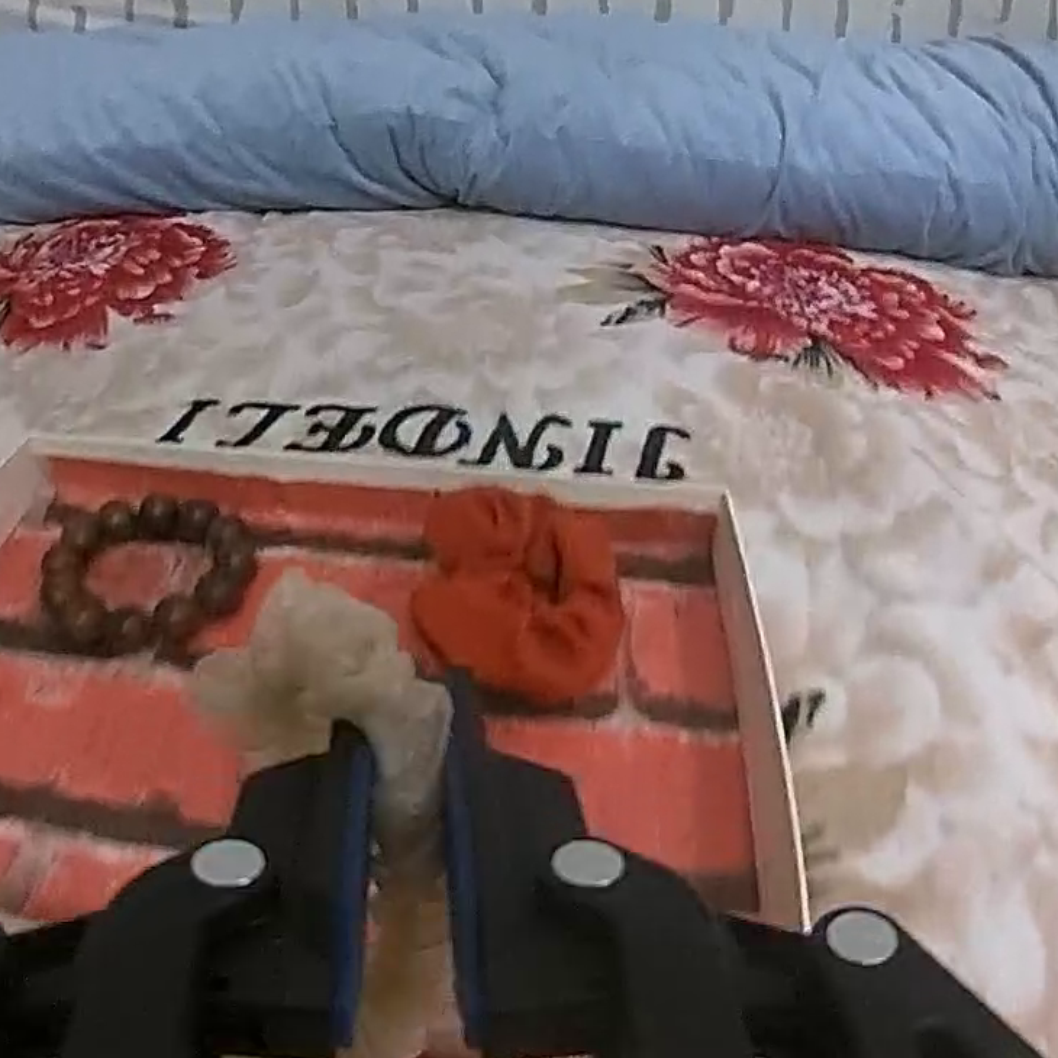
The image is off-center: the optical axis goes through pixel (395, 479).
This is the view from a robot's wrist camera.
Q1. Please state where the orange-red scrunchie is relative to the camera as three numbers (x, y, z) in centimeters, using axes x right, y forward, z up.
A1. (4.3, 30.9, -5.3)

